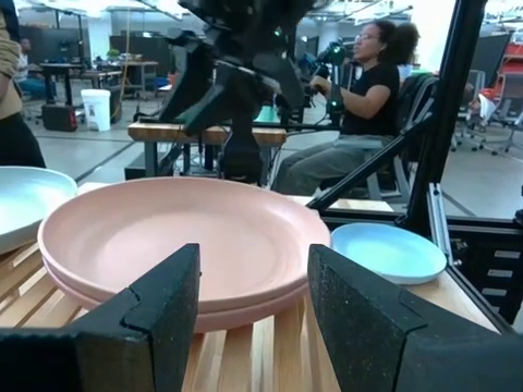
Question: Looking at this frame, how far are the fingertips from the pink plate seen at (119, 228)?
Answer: I'd put it at 17.4 cm.

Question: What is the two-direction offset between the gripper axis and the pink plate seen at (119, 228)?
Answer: Move the gripper 9.0 cm left and 5.2 cm down.

